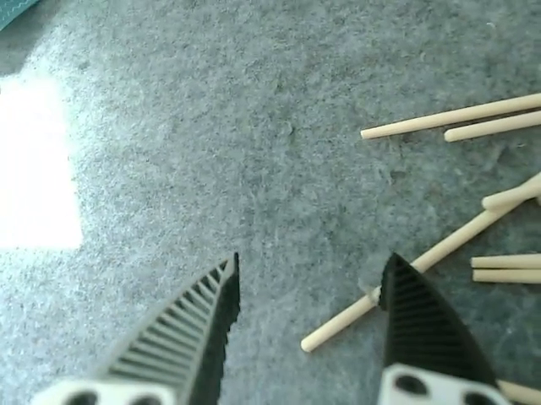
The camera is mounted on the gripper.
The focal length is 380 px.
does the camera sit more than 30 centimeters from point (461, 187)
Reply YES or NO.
NO

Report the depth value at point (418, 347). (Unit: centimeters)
I'd say 8.6 centimeters.

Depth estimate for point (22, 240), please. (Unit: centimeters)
25.0 centimeters.

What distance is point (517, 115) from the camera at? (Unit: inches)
Point (517, 115) sits about 6.7 inches away.

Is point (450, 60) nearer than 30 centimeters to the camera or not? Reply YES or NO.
YES

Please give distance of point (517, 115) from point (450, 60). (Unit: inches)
About 1.7 inches.

